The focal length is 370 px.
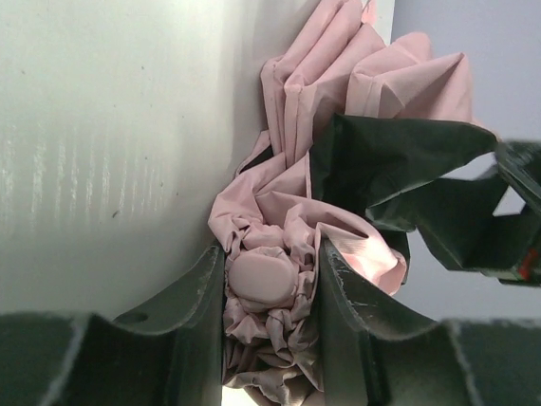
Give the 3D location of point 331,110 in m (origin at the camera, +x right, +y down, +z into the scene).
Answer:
(0.030, -0.046, 0.183)

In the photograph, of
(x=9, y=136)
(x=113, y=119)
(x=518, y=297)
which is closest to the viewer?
(x=9, y=136)

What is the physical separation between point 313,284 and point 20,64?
100 millimetres

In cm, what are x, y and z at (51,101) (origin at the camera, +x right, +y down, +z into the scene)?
(-4.8, -2.3, 8.2)

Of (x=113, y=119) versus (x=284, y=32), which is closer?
(x=113, y=119)

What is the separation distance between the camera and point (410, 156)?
0.576 feet

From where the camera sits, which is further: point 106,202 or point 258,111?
point 258,111

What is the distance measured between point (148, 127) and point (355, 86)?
10.5 cm

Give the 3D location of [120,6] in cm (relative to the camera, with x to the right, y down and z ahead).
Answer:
(-3.9, -5.1, 9.6)

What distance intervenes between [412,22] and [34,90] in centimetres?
83.2

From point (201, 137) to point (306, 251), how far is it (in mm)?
58

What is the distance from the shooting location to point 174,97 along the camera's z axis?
0.12 metres

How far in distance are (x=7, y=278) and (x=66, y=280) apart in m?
0.01

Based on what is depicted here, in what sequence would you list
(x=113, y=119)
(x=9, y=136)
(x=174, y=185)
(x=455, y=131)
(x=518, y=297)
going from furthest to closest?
1. (x=518, y=297)
2. (x=455, y=131)
3. (x=174, y=185)
4. (x=113, y=119)
5. (x=9, y=136)

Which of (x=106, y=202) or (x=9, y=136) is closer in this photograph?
(x=9, y=136)

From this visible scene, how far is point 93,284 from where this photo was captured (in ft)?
0.33

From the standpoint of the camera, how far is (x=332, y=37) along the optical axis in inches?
8.04

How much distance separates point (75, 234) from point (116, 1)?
61 millimetres

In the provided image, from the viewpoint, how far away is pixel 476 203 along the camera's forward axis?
0.20 metres

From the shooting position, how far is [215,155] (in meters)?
0.15

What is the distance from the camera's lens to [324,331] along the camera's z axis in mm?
116

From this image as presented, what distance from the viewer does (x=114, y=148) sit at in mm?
101

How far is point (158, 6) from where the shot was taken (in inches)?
4.31
